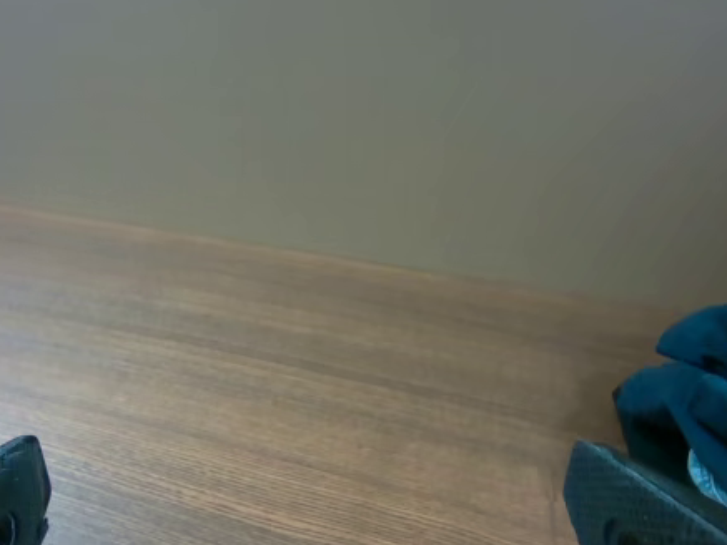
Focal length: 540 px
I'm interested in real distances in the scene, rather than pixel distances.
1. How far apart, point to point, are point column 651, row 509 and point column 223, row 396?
35.7 centimetres
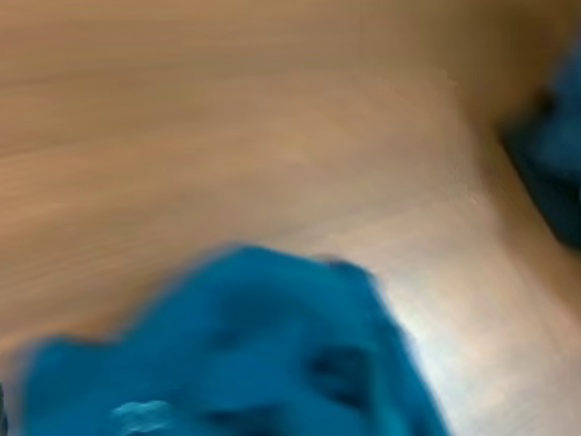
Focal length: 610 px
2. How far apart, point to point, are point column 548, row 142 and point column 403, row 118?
11.6 centimetres
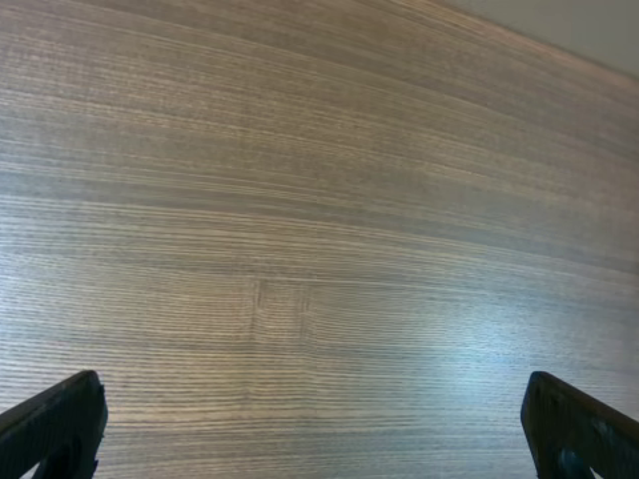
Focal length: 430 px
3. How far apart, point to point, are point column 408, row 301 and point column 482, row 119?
19.2 centimetres
